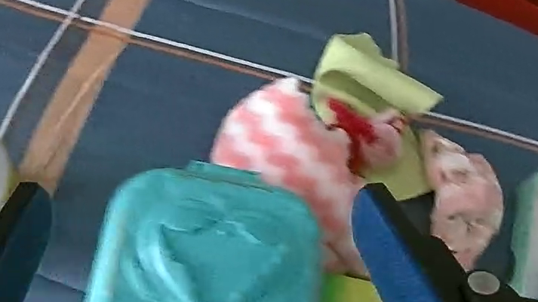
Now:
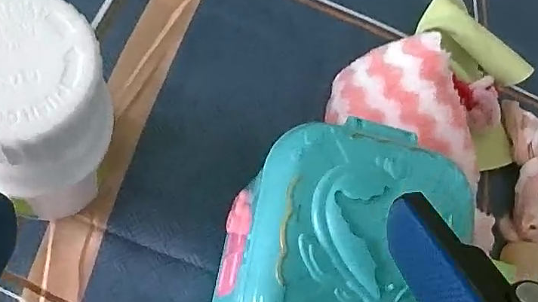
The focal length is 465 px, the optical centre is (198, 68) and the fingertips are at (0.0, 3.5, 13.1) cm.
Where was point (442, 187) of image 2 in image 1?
[278, 220]
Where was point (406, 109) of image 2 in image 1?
[268, 150]
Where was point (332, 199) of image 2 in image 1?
[156, 231]
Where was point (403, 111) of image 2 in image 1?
[265, 152]
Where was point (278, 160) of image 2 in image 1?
[116, 200]
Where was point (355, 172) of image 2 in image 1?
[182, 209]
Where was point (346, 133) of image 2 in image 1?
[182, 176]
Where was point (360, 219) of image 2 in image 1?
[184, 247]
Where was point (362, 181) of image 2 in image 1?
[188, 215]
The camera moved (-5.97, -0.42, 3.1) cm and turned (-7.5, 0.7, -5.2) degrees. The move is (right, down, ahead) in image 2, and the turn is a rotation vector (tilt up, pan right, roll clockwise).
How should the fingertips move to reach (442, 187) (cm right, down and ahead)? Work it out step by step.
Match in image 1: (278, 220)
Lens distortion: too large to triangulate
Depth: about 13.7 cm
Right of the camera: about 8.2 cm
Down from the camera: about 4.0 cm
From the fingertips = (right, down, depth) - fingertips = (8.2, 4.0, 13.7) - (0.0, 3.5, 13.1) = (8.2, 0.5, 0.6) cm
Is that point where the fingertips would close? no
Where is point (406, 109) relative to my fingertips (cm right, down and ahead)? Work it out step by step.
Match in image 1: (268, 150)
Lens distortion: too large to triangulate
Depth: about 17.9 cm
Right of the camera: about 8.7 cm
Down from the camera: about 1.7 cm
From the fingertips = (right, down, depth) - fingertips = (8.7, 1.7, 17.9) - (0.0, 3.5, 13.1) = (8.7, -1.8, 4.8) cm
Is that point where the fingertips would close? no
